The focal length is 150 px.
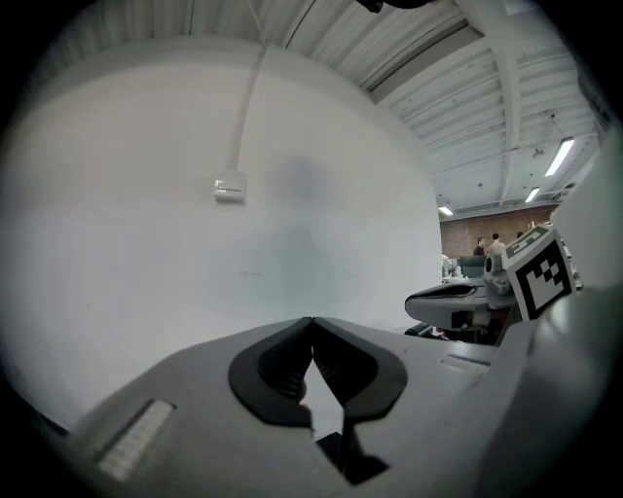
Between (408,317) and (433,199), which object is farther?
(433,199)

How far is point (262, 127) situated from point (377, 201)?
66.4 cm

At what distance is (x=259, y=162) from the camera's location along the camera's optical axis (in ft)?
1.507

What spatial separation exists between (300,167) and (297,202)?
152mm

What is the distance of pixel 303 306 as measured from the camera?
0.507 m

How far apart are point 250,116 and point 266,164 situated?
0.242 metres

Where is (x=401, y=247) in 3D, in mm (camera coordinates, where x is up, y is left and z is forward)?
(0, -587, 853)

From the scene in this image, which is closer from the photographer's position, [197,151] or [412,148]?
[197,151]

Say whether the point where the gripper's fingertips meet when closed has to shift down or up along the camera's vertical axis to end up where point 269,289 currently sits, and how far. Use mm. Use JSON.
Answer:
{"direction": "down", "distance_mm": 82}

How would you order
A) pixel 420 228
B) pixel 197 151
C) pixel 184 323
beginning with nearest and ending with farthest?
pixel 184 323
pixel 197 151
pixel 420 228

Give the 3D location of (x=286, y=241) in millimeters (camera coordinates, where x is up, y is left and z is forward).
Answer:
(20, 79, 494)

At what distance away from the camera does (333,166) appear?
24.28 inches

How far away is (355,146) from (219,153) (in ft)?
2.274

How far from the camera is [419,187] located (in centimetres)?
111.8

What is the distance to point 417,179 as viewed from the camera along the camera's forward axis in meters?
1.118

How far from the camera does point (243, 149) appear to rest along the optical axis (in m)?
0.433

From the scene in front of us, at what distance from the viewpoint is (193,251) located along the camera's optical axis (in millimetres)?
355

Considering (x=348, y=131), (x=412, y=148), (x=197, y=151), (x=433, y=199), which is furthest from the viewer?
(x=433, y=199)

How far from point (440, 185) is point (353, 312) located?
3769 millimetres

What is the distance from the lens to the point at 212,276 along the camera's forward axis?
14.85 inches

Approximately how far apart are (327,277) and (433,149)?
2.555 m

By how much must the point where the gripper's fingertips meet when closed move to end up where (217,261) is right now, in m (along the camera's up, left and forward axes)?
(0.014, 0.277, 0.277)

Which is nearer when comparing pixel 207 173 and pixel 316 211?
pixel 207 173

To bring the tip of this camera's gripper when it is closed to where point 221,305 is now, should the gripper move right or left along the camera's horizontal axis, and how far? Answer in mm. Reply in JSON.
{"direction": "left", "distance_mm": 270}

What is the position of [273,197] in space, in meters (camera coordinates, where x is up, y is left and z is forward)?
(0.170, 0.125, 0.479)

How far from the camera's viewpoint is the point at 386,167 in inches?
33.43

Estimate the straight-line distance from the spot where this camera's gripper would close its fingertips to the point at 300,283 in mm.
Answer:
407
